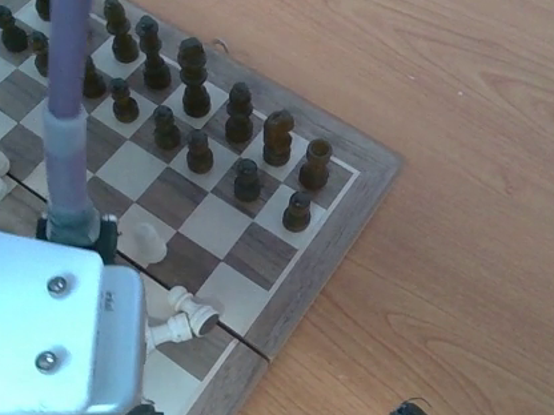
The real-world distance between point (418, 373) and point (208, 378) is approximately 11.8 cm.
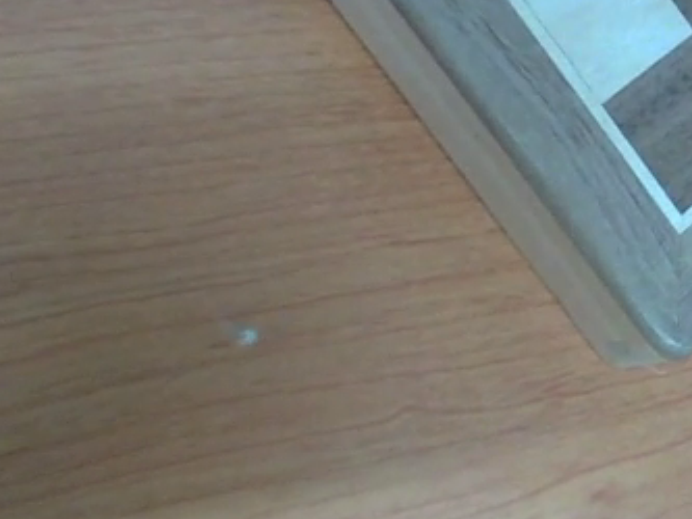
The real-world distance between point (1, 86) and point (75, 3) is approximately 2.5 cm.
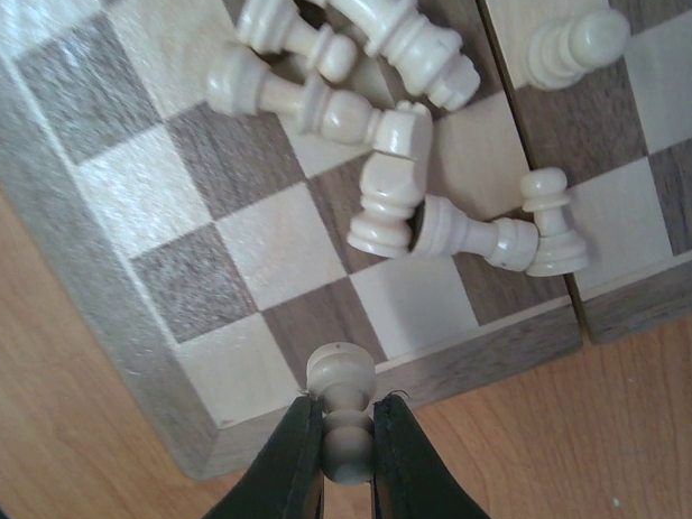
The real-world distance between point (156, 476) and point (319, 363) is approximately 13.8 cm.
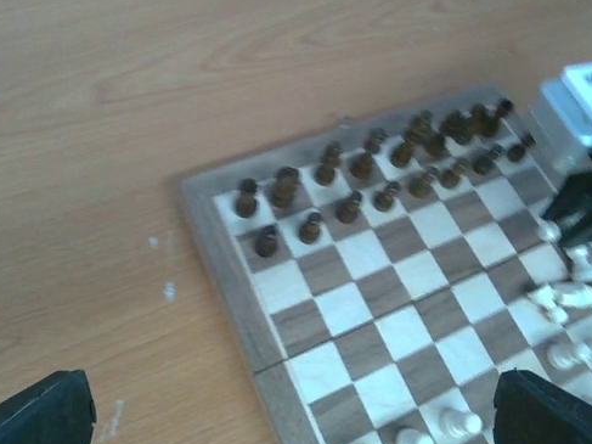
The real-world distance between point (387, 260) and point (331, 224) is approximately 4.6 cm.
